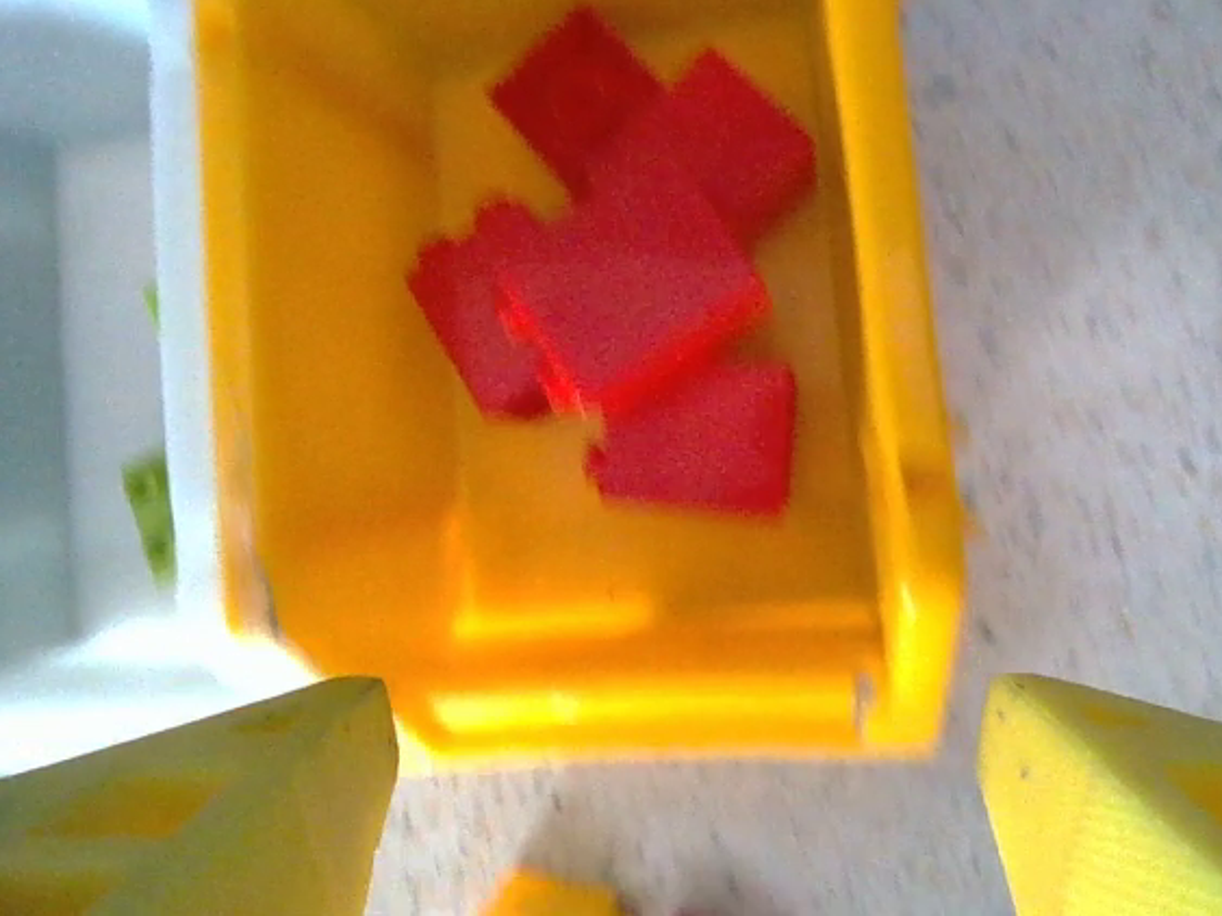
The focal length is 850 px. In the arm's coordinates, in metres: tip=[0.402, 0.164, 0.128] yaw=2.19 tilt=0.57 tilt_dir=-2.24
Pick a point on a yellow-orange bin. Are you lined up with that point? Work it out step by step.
Yellow-orange bin: pixel (435, 545)
Going straight down, the gripper lands at: (765, 587)
Gap right in the image ~ -0.074 m
Gap up in the image ~ 0.010 m
Image right, in the arm's axes = (cos(yaw), sin(yaw)) = (cos(2.19), sin(2.19)) = (-0.580, 0.814)
Image up, in the arm's axes = (-sin(yaw), cos(yaw)) = (-0.814, -0.580)
Move = gap right * image right + gap up * image up = -0.074 * (-0.580, 0.814) + 0.010 * (-0.814, -0.580) = (0.035, -0.066) m
Goal = tip + move = (0.402, 0.164) + (0.035, -0.066) = (0.437, 0.098) m
Distance to move = sqrt(0.035**2 + (-0.066)**2) = 0.075 m
Lined up (within 0.02 m)? 0.075 >= 0.02, so no
